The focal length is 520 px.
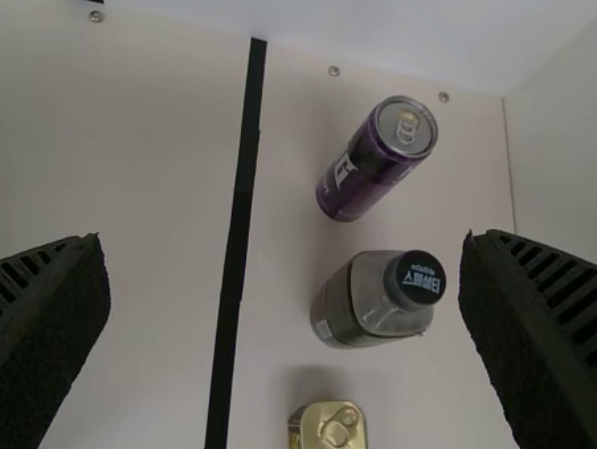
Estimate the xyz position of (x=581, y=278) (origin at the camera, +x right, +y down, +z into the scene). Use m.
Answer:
(0.050, 0.010, 0.089)

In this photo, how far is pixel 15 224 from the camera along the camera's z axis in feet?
1.47

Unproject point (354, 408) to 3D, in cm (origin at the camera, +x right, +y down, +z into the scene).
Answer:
(4.6, 15.0, 42.4)

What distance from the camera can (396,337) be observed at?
38.3cm

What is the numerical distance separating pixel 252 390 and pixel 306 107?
0.29 m

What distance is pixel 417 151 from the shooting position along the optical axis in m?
0.40

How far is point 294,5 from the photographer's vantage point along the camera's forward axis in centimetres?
52.7

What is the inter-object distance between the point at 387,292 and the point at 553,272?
0.26 meters

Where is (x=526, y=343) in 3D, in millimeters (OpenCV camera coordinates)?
(36, 19, 80)

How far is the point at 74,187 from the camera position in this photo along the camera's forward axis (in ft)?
1.55

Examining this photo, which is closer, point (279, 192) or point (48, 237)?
point (48, 237)

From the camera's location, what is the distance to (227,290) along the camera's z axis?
47.7cm

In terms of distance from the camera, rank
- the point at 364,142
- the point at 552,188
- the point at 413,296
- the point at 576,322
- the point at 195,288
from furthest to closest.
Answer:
1. the point at 552,188
2. the point at 195,288
3. the point at 364,142
4. the point at 413,296
5. the point at 576,322

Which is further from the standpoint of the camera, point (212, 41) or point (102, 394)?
point (212, 41)

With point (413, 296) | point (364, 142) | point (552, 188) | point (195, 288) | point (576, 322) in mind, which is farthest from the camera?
point (552, 188)

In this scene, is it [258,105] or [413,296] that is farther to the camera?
[258,105]

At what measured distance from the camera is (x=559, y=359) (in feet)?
0.24

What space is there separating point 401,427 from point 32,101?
455mm

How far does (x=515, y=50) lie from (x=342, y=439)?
0.45 metres

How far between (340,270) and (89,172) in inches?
9.73

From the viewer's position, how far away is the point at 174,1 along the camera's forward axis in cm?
53.3

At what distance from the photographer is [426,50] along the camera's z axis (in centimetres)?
57.5

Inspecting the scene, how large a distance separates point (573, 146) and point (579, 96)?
0.172 ft
